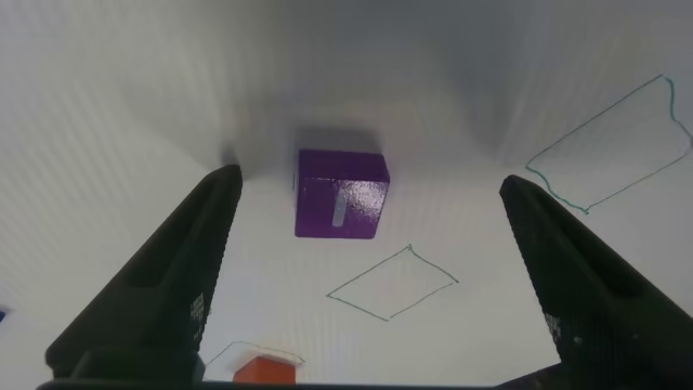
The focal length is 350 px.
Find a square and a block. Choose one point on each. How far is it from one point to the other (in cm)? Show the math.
Square: at (405, 277), depth: about 17.7 cm
Block: at (342, 178), depth: about 11.3 cm
Gap across the image: about 5.6 cm
Depth gap = 17.7 - 11.3 = 6.4 cm
Distance = sqrt(gap across the image^2 + depth gap^2) = sqrt(5.6^2 + 6.4^2) = 8.5 cm
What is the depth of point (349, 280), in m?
0.17
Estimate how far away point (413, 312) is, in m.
0.20
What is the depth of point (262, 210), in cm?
14.0
